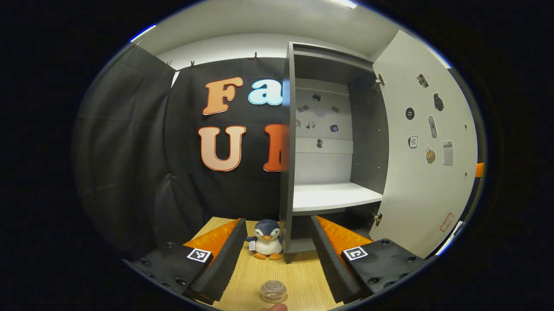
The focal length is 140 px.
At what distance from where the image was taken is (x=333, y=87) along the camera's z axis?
0.63m

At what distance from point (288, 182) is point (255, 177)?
1.567ft

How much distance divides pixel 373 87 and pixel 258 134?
26.44 inches

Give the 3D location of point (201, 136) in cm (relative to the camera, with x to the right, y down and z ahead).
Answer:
(-48.0, -15.4, 78.4)

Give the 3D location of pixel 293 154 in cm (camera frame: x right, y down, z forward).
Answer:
(4.3, -0.9, 34.2)

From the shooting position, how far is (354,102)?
1.921ft

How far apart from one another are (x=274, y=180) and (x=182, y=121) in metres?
0.77

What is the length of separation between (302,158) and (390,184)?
0.41 m

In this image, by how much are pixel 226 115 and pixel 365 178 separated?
2.840ft

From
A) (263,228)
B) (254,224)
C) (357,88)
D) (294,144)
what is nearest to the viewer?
(294,144)

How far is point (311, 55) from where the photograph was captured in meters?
0.35

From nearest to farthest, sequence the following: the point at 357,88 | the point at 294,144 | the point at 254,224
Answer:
the point at 294,144
the point at 357,88
the point at 254,224

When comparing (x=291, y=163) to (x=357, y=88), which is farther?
(x=357, y=88)

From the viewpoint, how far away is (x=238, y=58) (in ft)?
2.66

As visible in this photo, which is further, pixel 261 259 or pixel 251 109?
pixel 251 109

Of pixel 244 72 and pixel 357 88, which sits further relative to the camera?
pixel 244 72

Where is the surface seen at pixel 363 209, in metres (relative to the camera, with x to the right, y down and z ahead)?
(0.387, 0.263, 0.482)

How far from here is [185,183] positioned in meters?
0.78

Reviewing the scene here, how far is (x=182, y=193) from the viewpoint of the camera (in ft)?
2.52

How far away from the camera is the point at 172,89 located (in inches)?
29.33

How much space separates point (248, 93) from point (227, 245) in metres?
0.93

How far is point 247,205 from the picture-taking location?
811mm

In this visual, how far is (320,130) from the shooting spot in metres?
0.64
